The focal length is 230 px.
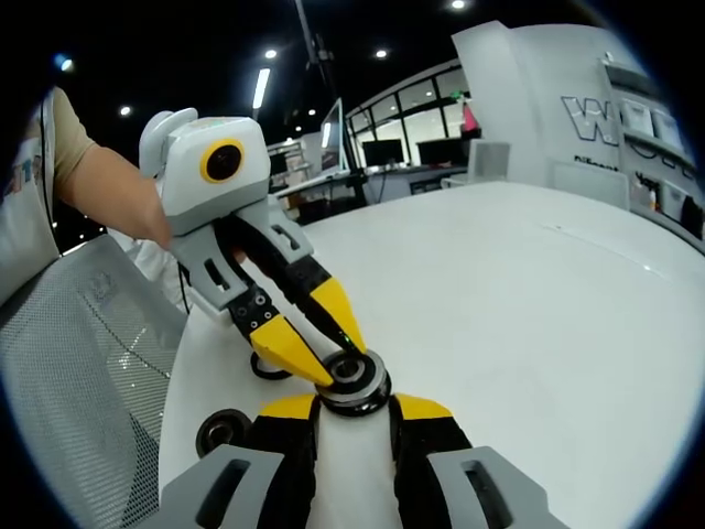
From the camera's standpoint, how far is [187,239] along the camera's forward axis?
0.384ft

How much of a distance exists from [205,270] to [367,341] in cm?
12.3

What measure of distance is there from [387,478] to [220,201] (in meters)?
0.17

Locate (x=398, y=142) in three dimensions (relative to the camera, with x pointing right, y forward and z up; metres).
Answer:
(0.498, 2.338, 1.593)

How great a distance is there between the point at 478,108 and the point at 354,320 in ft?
7.89

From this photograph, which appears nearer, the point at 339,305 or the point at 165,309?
the point at 339,305

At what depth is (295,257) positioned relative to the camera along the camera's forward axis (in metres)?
0.14

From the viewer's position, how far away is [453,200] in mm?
573

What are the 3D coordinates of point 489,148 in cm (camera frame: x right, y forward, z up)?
(90.2, 118.9, 88.5)

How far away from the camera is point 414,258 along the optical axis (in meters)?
0.29

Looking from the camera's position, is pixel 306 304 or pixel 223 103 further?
pixel 223 103

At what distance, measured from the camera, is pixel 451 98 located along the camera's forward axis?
7.595 ft

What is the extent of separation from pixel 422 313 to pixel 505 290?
0.09 metres

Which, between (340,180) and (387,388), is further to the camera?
(340,180)

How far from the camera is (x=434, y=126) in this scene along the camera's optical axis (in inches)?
110.88

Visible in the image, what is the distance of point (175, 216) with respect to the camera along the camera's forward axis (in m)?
0.10

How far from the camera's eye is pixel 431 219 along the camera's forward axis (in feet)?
1.42

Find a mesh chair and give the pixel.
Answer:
[66, 365]
